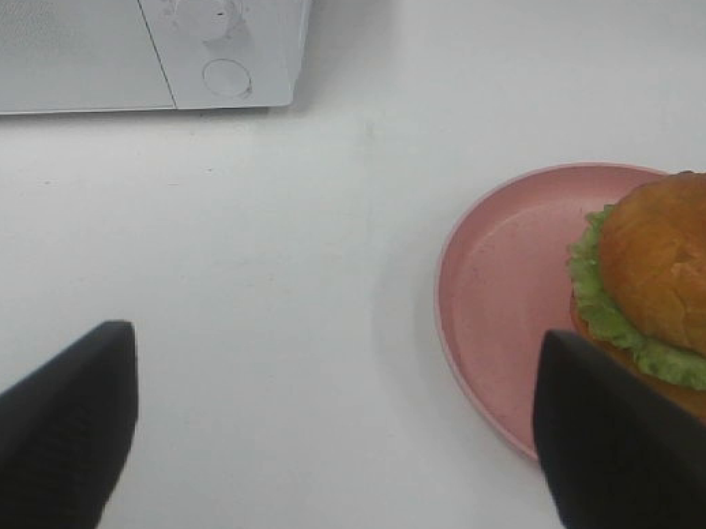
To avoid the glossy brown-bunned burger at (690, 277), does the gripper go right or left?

left

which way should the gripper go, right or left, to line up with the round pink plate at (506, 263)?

right

